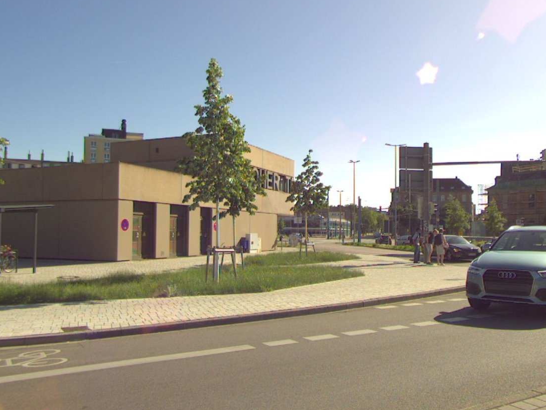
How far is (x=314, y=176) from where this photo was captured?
27.1 m

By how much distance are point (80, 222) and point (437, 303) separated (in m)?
19.1

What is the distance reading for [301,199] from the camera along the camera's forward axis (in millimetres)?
26742

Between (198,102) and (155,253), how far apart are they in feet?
45.2

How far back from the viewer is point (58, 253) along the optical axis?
24.6 meters

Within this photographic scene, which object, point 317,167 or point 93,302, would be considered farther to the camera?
point 317,167

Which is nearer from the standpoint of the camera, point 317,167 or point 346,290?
point 346,290

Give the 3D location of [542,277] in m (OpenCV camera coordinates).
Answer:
(4.69, 1.20, 8.49)

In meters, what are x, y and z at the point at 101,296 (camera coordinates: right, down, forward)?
(-3.87, 1.99, 11.05)

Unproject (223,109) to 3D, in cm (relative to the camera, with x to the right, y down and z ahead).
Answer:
(-137, -254, 1361)

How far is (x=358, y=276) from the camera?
15438mm

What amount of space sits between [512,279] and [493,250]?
666 millimetres

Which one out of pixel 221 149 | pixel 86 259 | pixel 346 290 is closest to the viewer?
pixel 346 290

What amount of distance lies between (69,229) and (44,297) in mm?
14376

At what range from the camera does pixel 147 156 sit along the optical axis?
33.9 m

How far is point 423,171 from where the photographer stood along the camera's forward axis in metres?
26.2

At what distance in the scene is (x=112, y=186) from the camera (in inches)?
918

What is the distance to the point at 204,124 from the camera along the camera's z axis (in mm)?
13499

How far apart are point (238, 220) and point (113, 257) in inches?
483

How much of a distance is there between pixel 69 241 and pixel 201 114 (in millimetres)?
14084

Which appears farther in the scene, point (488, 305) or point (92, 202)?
point (92, 202)

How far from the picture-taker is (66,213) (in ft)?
80.1

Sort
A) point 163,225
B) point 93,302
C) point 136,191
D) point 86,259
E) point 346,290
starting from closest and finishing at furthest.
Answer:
point 93,302 < point 346,290 < point 86,259 < point 136,191 < point 163,225
